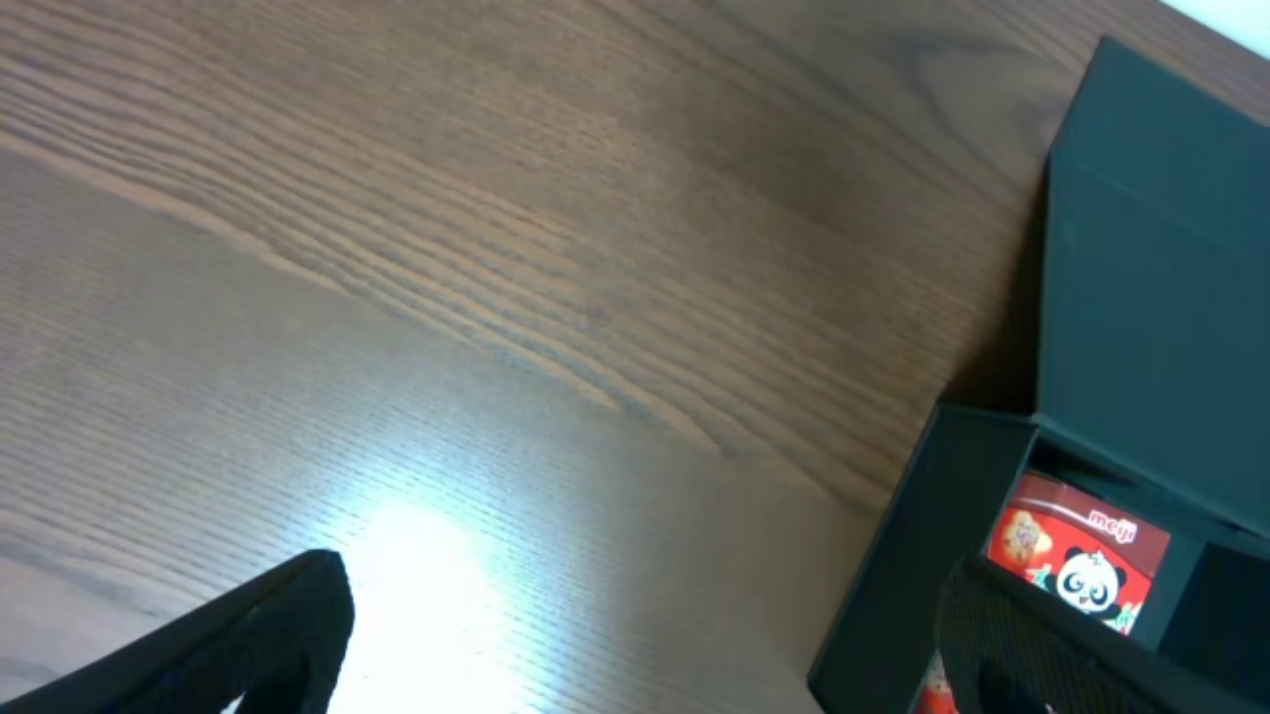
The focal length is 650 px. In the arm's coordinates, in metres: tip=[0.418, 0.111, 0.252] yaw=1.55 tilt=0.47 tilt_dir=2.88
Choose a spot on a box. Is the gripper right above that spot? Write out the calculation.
Box: at (1143, 429)
Spot straight below the gripper: (579, 417)
Gap right in the image ≈ 0.271 m
Gap up in the image ≈ 0.002 m
Image right, in the arm's axes = (cos(yaw), sin(yaw)) = (cos(1.55), sin(1.55)) = (0.021, 1.000)
Image up, in the arm's axes = (-sin(yaw), cos(yaw)) = (-1.000, 0.021)
Move = gap right * image right + gap up * image up = 0.271 * (0.021, 1.000) + 0.002 * (-1.000, 0.021) = (0.004, 0.271) m
New position = tip + move = (0.418, 0.111) + (0.004, 0.271) = (0.422, 0.382) m
Distance to move = sqrt(0.004^2 + 0.271^2) = 0.271 m
Lined up (within 0.02 m)? 0.271 >= 0.02, so no
